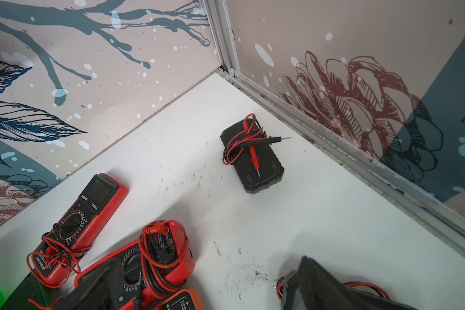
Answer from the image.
What advance is still needed to bring the fingertips level with the red multimeter seen at 66,242? Answer in a sentence.
Projected onto the approach axis, the distance from the fingertips to the red multimeter seen at 66,242 comes to 17.0 cm.
Left or right of the claw is the red multimeter seen at 66,242? Answer in a sentence.
To grasp the red multimeter seen at 66,242, the jaws have to slide left.
